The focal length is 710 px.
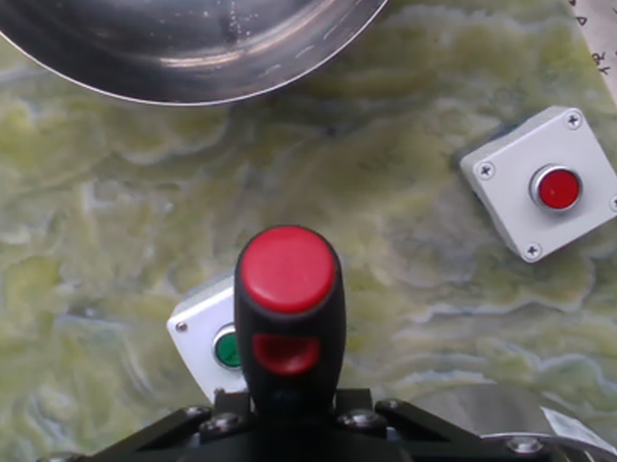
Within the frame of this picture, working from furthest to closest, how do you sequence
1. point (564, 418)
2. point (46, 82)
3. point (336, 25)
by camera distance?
point (46, 82)
point (564, 418)
point (336, 25)

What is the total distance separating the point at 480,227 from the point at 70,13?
1.045ft

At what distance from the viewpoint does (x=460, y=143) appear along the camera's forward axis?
518 millimetres

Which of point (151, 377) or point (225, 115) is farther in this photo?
point (151, 377)

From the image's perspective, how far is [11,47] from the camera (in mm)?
509

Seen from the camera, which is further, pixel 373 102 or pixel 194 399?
pixel 194 399

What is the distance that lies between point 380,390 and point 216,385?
142mm

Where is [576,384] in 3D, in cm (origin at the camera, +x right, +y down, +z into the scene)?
(20.6, 11.7, 55.4)

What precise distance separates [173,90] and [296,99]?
138mm

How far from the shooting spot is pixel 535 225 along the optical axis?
0.447 m

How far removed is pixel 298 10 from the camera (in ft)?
1.501

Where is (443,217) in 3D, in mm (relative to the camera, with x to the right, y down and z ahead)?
(100, -10, 530)

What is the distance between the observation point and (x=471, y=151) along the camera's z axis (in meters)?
0.519

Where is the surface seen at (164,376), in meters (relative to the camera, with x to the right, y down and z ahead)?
(-0.111, 0.112, 0.555)

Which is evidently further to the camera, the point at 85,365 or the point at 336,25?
the point at 85,365

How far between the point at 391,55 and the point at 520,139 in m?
0.121

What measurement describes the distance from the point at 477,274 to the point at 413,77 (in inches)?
6.10

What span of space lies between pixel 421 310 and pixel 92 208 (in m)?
0.259

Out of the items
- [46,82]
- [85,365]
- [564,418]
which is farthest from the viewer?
[85,365]

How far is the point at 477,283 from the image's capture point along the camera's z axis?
539 millimetres

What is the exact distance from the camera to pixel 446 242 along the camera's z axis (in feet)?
1.750

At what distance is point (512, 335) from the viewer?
1.793 ft

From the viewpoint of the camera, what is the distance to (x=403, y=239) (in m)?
0.533
